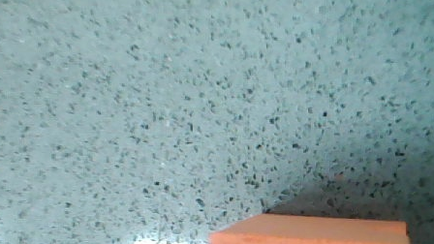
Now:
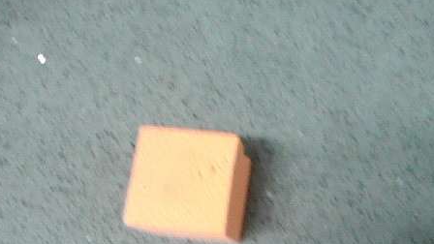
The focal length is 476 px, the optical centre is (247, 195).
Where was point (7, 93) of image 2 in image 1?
[6, 131]
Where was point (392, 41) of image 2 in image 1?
out of view
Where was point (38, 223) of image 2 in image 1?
out of view
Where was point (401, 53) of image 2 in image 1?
out of view
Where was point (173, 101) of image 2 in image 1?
[257, 121]
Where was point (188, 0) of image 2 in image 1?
out of view
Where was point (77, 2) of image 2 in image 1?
out of view
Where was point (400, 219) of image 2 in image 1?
out of view
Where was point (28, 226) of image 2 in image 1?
out of view
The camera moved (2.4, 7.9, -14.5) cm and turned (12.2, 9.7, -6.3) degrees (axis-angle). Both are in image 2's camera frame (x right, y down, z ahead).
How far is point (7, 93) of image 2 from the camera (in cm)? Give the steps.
Same point in image 1: (6, 131)
Lens distortion: small
Without the rotation = (6, 131) rotated by (-12.2, -9.7, 6.3) degrees = (-98, 198)
Parallax in x = -98 - 7 = -105 px
Pixels from centre = -98 - 247 = -345 px
Depth = (focal length · move right - pixels from centre · move ahead) / parallax = (476 · 2.4 - (-345) · (-14.5)) / (-105) = (1142.4 - 5002.5) / (-105) = -3860.1 / (-105) = 36.8 cm
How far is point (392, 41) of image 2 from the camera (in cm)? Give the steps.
Same point in image 1: out of view, so can't triangulate
Estimated depth ≈ 33.8 cm
